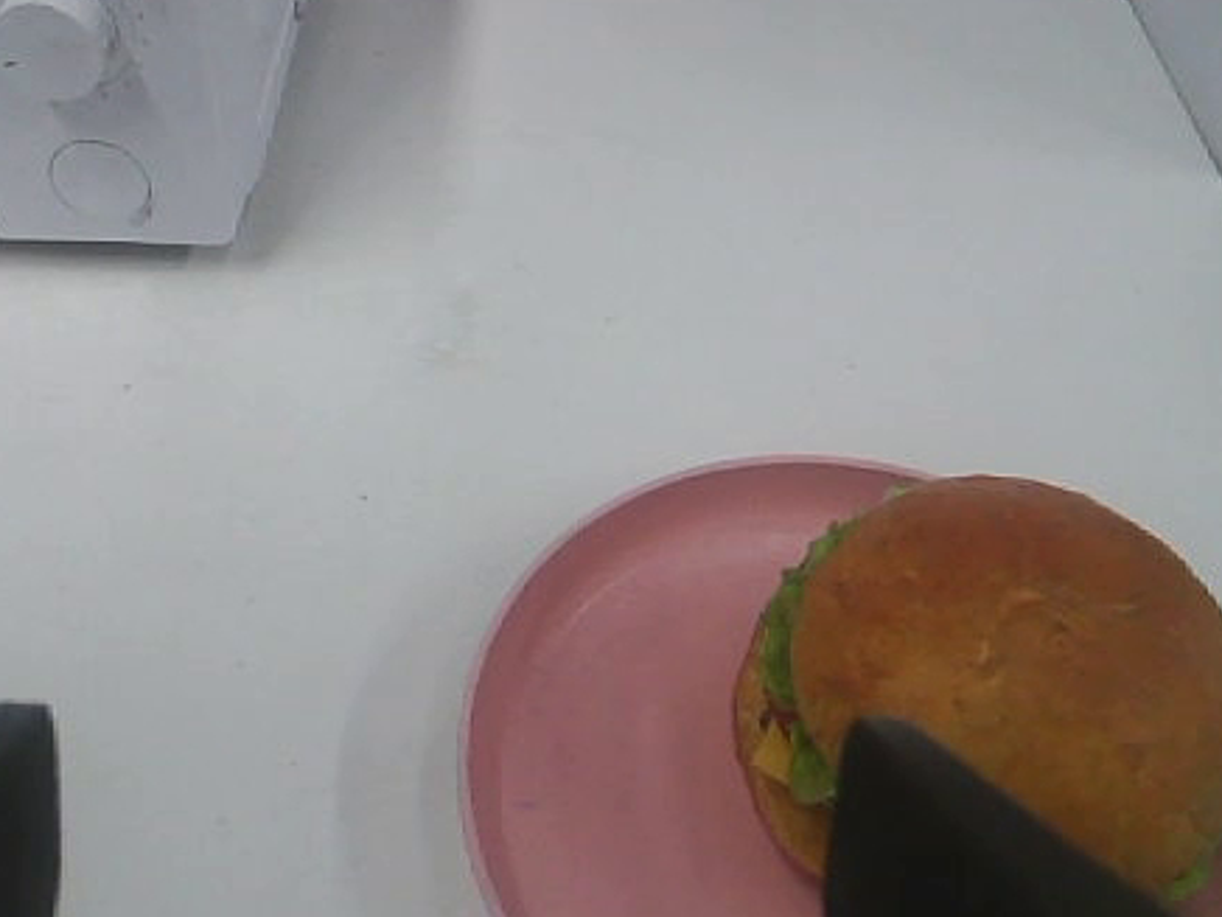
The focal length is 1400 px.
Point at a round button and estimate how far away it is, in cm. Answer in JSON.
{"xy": [99, 180], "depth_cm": 50.8}
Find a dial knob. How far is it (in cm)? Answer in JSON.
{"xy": [49, 26], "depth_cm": 44.4}
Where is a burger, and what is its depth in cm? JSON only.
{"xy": [1001, 615], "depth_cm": 28.7}
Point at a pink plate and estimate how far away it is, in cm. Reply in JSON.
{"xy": [654, 915], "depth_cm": 34.5}
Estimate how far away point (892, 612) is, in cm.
30.2
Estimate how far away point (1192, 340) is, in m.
0.497
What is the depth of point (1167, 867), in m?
0.270
